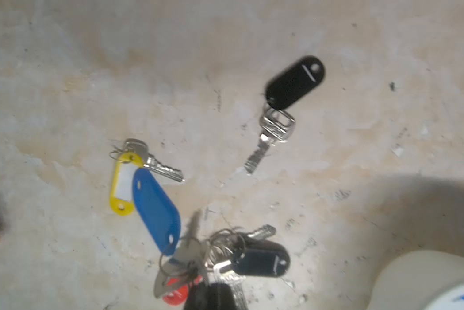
Someone named the side of the black tag at x=303, y=75 that the blue tag at x=155, y=208 is on and got it right. Which side did they name, left or right? left
After applying np.flipud to the image, which would appear higher, the silver key at x=277, y=129 or the blue tag at x=155, y=208? the blue tag
Which side of the photo is the blue tag at x=155, y=208 on, right or left? left
Suppose someone exchanges the positions of the yellow tag at x=129, y=162 and the black tag at x=303, y=75; where would the black tag at x=303, y=75 sit relative to the yellow tag at x=129, y=162 in the photo, left or right? left
To guide a person at the camera from the silver key at x=277, y=129 to the yellow tag at x=129, y=162, do I say go right or left? left
